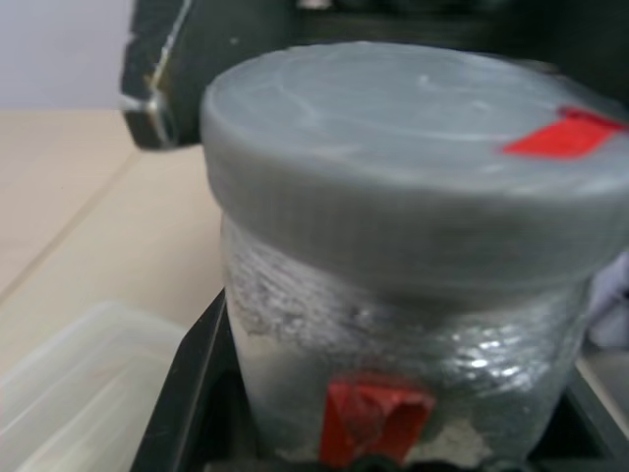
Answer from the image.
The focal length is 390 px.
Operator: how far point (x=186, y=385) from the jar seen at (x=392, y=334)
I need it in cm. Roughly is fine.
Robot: 3
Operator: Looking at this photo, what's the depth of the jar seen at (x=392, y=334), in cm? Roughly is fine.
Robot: 6
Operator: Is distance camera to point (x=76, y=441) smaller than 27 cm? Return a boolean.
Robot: true
